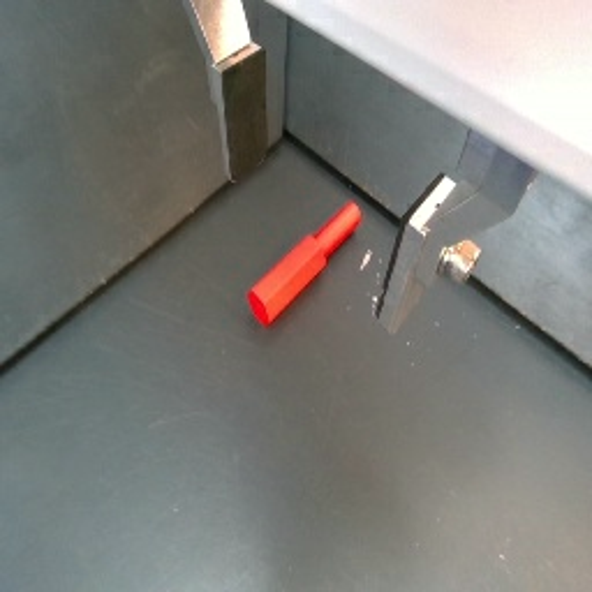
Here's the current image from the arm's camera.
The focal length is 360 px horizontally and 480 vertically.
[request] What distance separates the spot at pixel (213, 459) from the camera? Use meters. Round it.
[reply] 0.20m from the camera.
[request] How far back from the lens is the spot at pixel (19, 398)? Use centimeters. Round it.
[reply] Looks like 21cm.
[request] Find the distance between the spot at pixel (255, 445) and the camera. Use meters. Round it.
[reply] Its depth is about 0.21m.
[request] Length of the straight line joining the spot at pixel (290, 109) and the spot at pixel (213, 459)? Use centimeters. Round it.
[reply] ~24cm
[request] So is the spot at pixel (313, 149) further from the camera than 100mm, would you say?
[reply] yes
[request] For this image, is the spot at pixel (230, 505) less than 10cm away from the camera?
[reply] no
